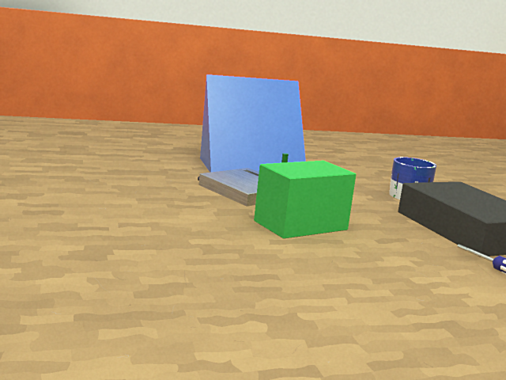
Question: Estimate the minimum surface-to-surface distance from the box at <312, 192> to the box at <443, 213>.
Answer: 85 mm

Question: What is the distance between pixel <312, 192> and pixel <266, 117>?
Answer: 239 mm

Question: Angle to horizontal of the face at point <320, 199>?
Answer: 90°

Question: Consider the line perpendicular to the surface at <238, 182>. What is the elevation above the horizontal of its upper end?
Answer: 90°

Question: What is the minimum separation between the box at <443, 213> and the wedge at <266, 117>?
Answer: 138 mm

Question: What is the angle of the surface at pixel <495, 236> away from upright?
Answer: 0°

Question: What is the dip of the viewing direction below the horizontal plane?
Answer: 16°

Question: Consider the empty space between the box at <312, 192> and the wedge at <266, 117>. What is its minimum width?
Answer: 135 mm

